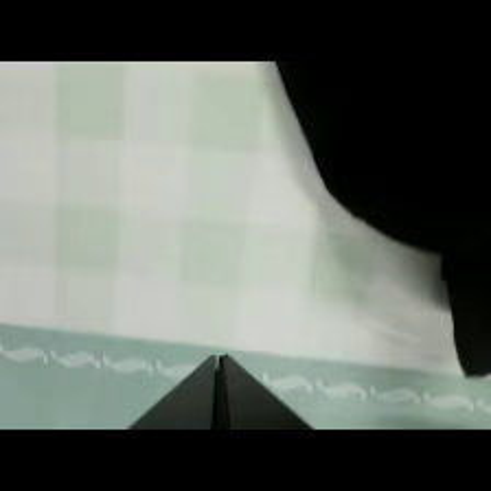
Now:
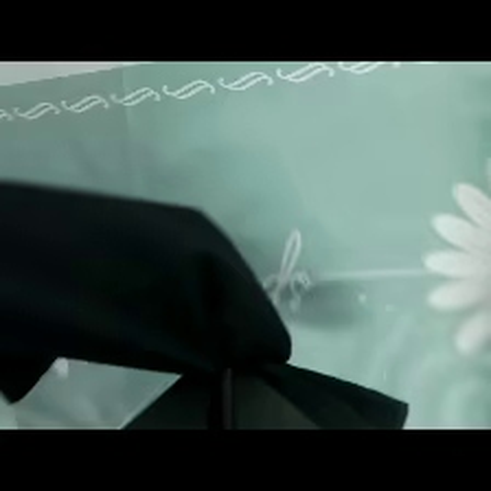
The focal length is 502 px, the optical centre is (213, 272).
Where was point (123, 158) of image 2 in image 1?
[63, 384]
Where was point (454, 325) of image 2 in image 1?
out of view
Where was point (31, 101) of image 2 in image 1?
out of view
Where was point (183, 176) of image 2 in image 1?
[116, 407]
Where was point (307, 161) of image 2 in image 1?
hidden
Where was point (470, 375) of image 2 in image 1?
out of view
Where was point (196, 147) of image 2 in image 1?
[131, 387]
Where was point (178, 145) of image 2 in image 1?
[116, 383]
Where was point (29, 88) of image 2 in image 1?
out of view
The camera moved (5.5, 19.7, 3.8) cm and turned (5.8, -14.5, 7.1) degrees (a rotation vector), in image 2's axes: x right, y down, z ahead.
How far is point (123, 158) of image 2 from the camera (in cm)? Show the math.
Same point in image 1: (63, 384)
Lens distortion: small
Without the rotation = (63, 384) rotated by (-5.8, 14.5, -7.1) degrees = (209, 443)
Shift in y = 443 - 158 = 285 px
Pixels from centre = 443 - 272 = 171 px
Depth = (focal length * move down - pixels from centre * move ahead) / shift = (502 * 19.7 - 171 * 3.8) / 285 = (9889.4 - 649.8) / 285 = 9239.6 / 285 = 32.4 cm
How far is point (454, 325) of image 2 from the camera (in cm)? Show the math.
Same point in image 1: out of view, so can't triangulate
Depth by eye ~ 29.2 cm
